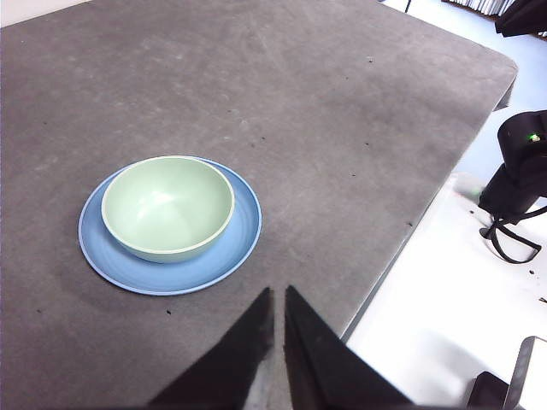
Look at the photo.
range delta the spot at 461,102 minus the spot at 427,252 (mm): 241
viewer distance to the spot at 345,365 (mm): 78
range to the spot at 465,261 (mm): 489
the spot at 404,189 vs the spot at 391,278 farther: spot at 404,189
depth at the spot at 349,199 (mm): 535
